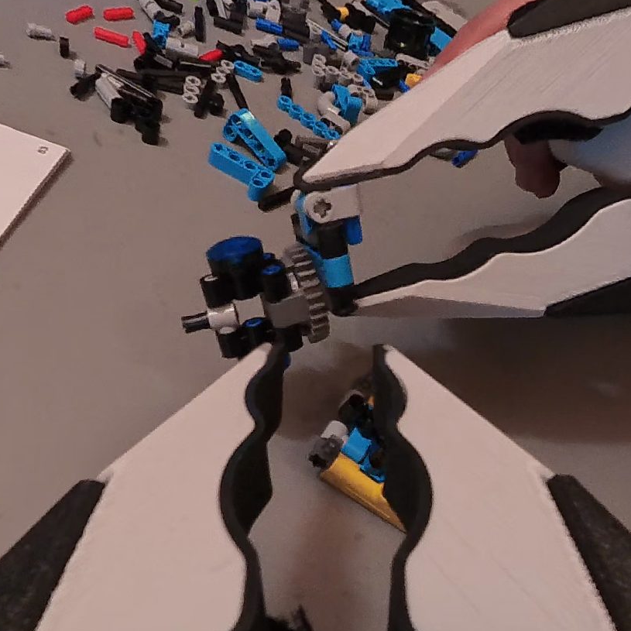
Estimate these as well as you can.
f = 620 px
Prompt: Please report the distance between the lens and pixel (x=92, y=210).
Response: approximately 25.8 centimetres

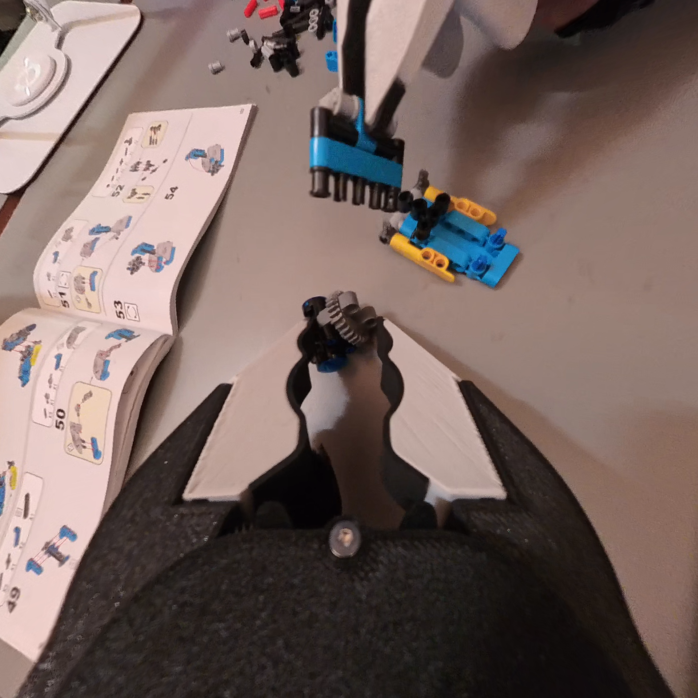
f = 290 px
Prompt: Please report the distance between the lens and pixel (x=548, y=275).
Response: approximately 14.4 centimetres

